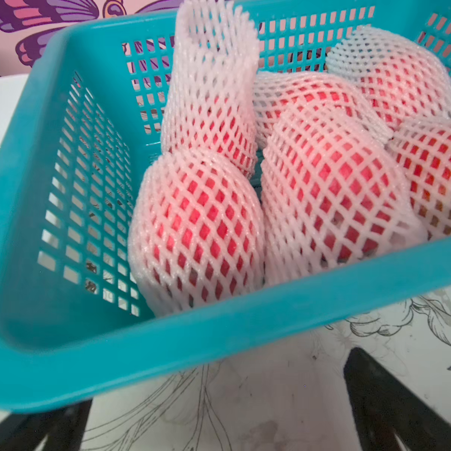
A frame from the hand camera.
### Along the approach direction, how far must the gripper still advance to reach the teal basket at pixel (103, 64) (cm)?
about 19.5 cm

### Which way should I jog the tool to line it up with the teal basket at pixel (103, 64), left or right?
left

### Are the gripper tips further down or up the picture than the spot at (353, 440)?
up

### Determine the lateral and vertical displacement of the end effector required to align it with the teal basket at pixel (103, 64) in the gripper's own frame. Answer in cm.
10.5 cm left, 10.3 cm up

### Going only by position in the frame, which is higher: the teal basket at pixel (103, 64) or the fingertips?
the teal basket at pixel (103, 64)

